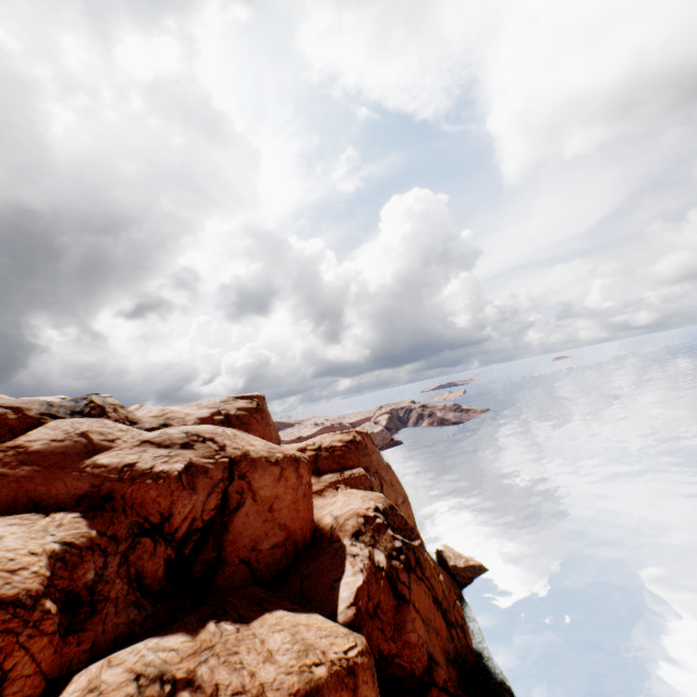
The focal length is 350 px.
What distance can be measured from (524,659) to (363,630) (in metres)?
19.7

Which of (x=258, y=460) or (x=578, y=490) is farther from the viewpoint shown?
(x=578, y=490)

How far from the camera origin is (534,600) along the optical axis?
1467 inches

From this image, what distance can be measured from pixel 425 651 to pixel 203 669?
15.6 meters

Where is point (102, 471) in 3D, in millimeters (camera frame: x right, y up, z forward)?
(-15789, -7877, 22406)

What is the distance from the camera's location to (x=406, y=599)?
82.7 ft

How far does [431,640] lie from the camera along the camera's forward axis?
25375mm

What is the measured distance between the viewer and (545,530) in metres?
49.9

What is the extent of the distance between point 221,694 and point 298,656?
155 inches

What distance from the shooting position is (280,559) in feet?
90.4

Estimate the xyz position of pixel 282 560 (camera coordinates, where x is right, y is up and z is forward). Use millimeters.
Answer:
(-5232, -16819, 27672)

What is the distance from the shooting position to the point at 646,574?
122 feet

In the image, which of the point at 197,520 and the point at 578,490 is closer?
the point at 197,520

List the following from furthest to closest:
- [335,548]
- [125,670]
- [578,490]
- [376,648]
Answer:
1. [578,490]
2. [335,548]
3. [376,648]
4. [125,670]

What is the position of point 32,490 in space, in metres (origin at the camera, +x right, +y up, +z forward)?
(-18.67, -8.39, 20.56)

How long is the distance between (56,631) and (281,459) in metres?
17.2

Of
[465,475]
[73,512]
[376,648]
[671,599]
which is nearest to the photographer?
[73,512]

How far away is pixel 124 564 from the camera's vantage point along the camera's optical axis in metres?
19.4

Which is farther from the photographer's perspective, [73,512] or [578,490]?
[578,490]

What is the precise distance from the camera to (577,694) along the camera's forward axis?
26.8 meters

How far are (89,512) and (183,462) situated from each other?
5.60 metres

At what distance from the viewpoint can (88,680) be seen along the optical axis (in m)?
14.3

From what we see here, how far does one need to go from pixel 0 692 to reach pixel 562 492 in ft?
230
